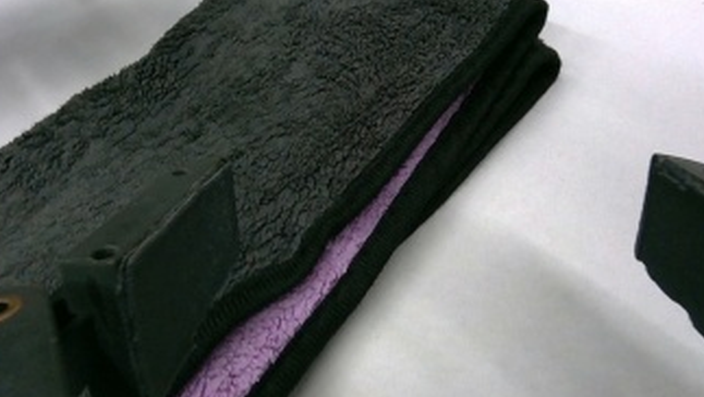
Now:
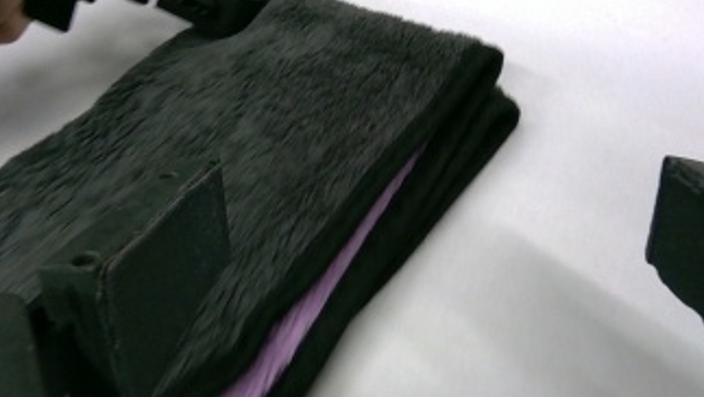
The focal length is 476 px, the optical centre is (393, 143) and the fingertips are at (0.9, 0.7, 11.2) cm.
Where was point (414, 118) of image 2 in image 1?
[462, 61]
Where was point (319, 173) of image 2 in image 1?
[371, 109]
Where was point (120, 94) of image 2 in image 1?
[176, 40]
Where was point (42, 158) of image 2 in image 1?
[103, 96]
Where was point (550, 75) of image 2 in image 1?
[589, 32]
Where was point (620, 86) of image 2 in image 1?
[657, 44]
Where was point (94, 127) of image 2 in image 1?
[153, 69]
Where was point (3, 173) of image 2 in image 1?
[70, 106]
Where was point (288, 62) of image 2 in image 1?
[338, 13]
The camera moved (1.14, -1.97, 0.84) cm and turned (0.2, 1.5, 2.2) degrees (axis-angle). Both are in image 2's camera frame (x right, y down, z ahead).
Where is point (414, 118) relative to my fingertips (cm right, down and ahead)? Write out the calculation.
In image 1: (462, 61)
Lens distortion: small
Corrected for the turn = (462, 61) rotated by (-0.2, -1.5, -2.2) degrees = (446, 61)
Parallax in y = 61 - 118 = -57 px
Pixels from centre = 61 - 143 = -82 px
Depth = (focal length × move down - pixels from centre × move ahead) / parallax = (476 × (-1.97) - (-82) × 0.84) / (-57) = (-937.72 - (-68.88)) / (-57) = -868.84 / (-57) = 15.2 cm
Right of the camera = (x - centre x) × depth / focal length = (414 - 393) × 15.2 / 476 = 0.7 cm
Down from the camera = (y - centre y) × depth / focal length = (118 - 143) × 15.2 / 476 = -0.8 cm
Offset = (right, down, depth) - fingertips = (0.7, -0.8, 15.2) - (0.9, 0.7, 11.2) = (-0.2, -1.5, 4.0) cm
Between the fingers? no
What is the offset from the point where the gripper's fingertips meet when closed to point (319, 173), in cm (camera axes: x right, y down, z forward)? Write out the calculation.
In image 1: (371, 109)
Lens distortion: small
Corrected for the turn = (371, 109) rotated by (-0.2, -1.5, -2.2) degrees = (357, 112)
Parallax in y = 112 - 173 = -61 px
Pixels from centre = 112 - 143 = -31 px
Depth = (focal length × move down - pixels from centre × move ahead) / parallax = (476 × (-1.97) - (-31) × 0.84) / (-61) = (-937.72 - (-26.04)) / (-61) = -911.68 / (-61) = 14.9 cm
Right of the camera = (x - centre x) × depth / focal length = (319 - 393) × 14.9 / 476 = -2.3 cm
Down from the camera = (y - centre y) × depth / focal length = (173 - 143) × 14.9 / 476 = 0.9 cm
Offset = (right, down, depth) - fingertips = (-2.3, 0.9, 14.9) - (0.9, 0.7, 11.2) = (-3.2, 0.2, 3.7) cm
Between the fingers? no
